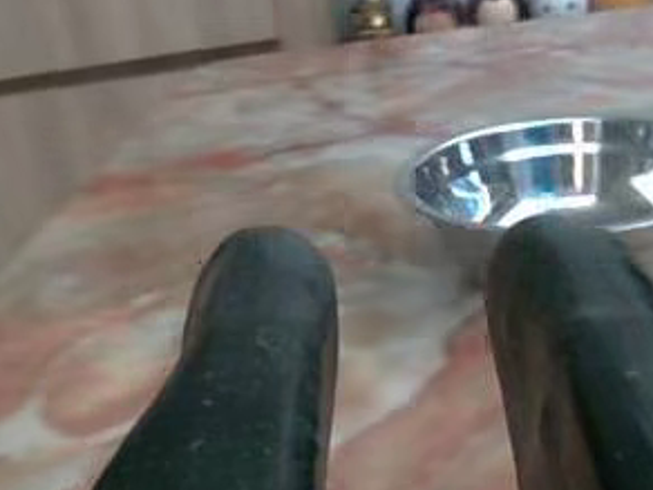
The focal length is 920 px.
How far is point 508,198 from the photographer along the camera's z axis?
0.418 metres

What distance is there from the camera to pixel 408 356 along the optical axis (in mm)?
351

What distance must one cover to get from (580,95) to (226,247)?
58.5 cm

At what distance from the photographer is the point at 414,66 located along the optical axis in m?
0.801

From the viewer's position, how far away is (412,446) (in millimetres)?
297

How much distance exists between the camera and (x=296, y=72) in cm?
83.2

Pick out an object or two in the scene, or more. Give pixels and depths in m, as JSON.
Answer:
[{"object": "steel bowl", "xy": [578, 171], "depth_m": 0.421}]

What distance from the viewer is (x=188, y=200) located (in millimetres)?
572

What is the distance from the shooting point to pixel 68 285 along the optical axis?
47.7cm

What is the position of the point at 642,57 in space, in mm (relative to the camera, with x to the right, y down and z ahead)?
(253, -151, 716)

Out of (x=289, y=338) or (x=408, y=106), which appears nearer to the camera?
(x=289, y=338)

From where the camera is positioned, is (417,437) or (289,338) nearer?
(289,338)

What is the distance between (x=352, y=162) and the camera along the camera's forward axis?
58.5 cm

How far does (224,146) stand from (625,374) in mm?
608

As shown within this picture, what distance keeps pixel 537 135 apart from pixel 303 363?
37.2 cm

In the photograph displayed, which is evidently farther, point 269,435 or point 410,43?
point 410,43

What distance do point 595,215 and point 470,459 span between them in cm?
16.4

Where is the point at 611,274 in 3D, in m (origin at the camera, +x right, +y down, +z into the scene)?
(0.027, 0.003, 0.087)
